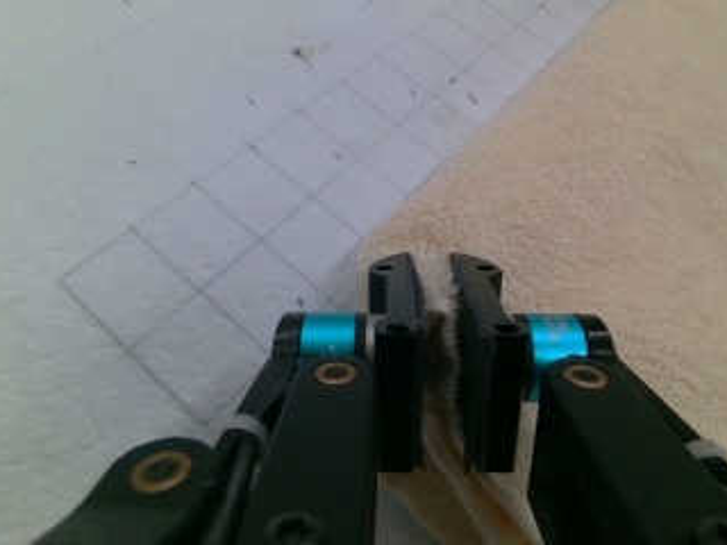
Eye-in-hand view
Query: Estimate, in the real 3D scene, the distance from point (201, 221) to point (128, 346). Tell me briefly.
Result: Straight-line distance, point (201, 221) to point (128, 346): 4 centimeters.
Query: dist point (369, 205) to point (694, 73)? Use a full sentence.
Result: distance from point (369, 205) to point (694, 73) is roughly 15 centimeters
Query: Compute the depth of point (369, 205) in camera coordinates. Use a full sentence.
Result: The range from the camera to point (369, 205) is 14 centimeters.
Query: How far apart, point to point, are point (155, 94) and point (387, 96)? Use a full sentence.
Result: The estimated distance from point (387, 96) to point (155, 94) is 7 centimeters.
Query: i need the depth for point (387, 96)
Use a full sentence.
Result: Point (387, 96) appears at a camera distance of 16 centimeters.
Query: From this vantage point, how far off is point (128, 346)? Use a full sentence.
Result: Point (128, 346) is at a depth of 11 centimeters.
Query: What's the z-distance of point (155, 94) from the camera? Use a full sentence.
Result: The depth of point (155, 94) is 14 centimeters.
